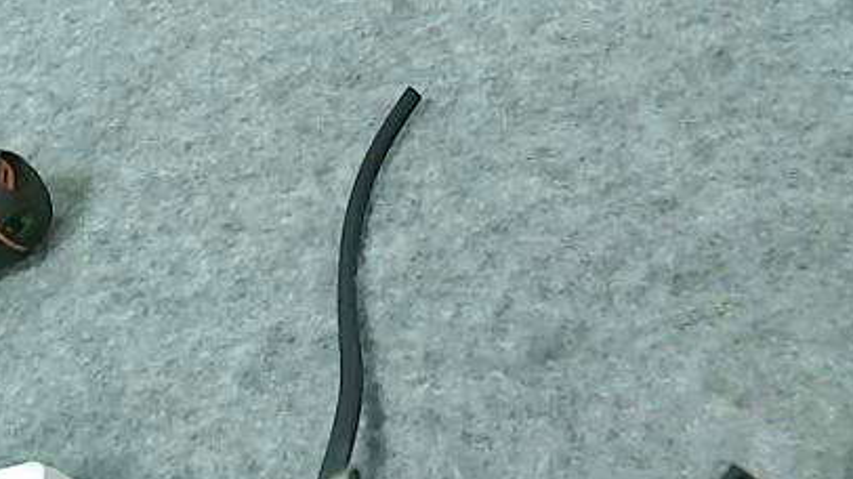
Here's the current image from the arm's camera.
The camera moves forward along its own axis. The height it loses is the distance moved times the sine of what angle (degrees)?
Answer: ~46 degrees
